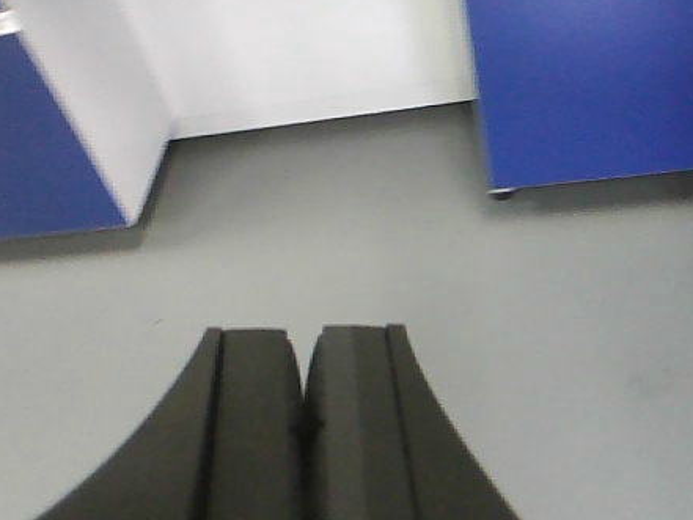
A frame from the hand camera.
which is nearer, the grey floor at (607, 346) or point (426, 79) the grey floor at (607, 346)
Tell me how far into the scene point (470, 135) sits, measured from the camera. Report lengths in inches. 60.0 in
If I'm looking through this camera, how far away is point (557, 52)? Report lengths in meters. 1.093 m
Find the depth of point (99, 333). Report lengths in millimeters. 1370 mm
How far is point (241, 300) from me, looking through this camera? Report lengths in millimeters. 1344 mm
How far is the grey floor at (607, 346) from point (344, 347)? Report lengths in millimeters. 1085 mm
